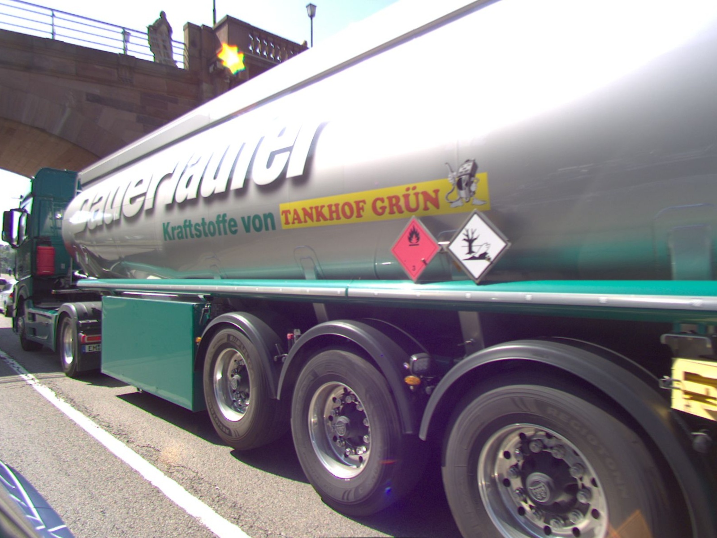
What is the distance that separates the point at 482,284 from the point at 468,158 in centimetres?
66

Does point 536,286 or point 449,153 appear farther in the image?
point 449,153

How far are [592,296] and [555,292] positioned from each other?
0.14 meters

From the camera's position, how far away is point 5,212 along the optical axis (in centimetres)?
997

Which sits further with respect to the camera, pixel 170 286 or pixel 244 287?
pixel 170 286

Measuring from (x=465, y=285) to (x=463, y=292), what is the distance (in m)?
0.05

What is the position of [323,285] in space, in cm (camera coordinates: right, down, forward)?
(-22, 10, 293)

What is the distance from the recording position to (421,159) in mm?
2491

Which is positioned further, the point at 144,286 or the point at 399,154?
the point at 144,286

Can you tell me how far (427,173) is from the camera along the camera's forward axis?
245 centimetres

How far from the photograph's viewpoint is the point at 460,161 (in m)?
2.31

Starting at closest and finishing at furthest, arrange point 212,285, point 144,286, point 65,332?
1. point 212,285
2. point 144,286
3. point 65,332

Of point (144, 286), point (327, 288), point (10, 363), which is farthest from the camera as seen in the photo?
point (10, 363)

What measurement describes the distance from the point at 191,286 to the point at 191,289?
35 millimetres

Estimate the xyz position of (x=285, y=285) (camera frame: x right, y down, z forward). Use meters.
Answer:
(-0.51, 0.11, 3.20)

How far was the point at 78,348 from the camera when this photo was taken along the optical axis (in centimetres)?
728

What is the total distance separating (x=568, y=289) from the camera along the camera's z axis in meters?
1.83

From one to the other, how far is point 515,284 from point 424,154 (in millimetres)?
912

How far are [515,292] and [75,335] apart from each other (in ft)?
23.2

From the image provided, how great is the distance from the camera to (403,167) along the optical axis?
2.56m

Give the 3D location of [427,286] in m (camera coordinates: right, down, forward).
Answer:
(0.37, 0.09, 2.36)

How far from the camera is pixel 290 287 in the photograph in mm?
3142

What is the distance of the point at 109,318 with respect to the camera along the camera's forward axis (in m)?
6.65
